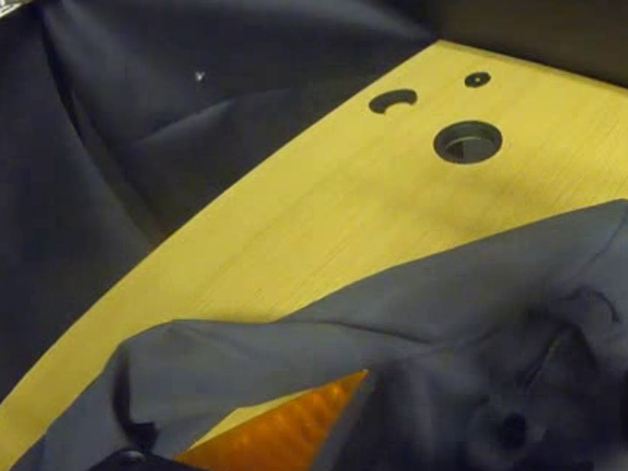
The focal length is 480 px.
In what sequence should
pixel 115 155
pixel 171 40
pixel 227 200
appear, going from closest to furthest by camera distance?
pixel 227 200
pixel 171 40
pixel 115 155

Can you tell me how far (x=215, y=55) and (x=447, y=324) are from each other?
46.6 cm

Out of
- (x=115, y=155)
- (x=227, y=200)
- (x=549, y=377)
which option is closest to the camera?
(x=549, y=377)

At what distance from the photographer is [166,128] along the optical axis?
624 mm

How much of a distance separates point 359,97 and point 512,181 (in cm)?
19.1

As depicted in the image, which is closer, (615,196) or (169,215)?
(615,196)

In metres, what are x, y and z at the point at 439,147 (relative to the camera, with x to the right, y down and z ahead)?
(0.092, -0.074, 0.336)

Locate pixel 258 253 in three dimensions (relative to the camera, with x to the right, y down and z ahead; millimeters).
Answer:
(-38, 14, 317)

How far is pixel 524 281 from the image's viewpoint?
214mm

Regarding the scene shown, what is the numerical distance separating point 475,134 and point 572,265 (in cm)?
16.6

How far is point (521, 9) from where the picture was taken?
311 mm

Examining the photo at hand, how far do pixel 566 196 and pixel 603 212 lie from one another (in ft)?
0.16

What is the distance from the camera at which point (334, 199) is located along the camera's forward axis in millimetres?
333

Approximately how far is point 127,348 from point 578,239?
281 mm

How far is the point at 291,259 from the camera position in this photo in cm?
30.5

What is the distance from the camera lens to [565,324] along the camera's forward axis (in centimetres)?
19.0

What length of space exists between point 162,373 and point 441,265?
18.1 cm

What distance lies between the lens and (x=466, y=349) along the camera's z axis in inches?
8.10

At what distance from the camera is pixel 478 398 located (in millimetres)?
191

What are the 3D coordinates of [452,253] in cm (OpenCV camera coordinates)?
(7.3, 1.2, 24.3)

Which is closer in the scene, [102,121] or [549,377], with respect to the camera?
[549,377]

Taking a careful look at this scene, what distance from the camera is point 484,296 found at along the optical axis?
0.22 m

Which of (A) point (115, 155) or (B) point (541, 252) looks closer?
(B) point (541, 252)
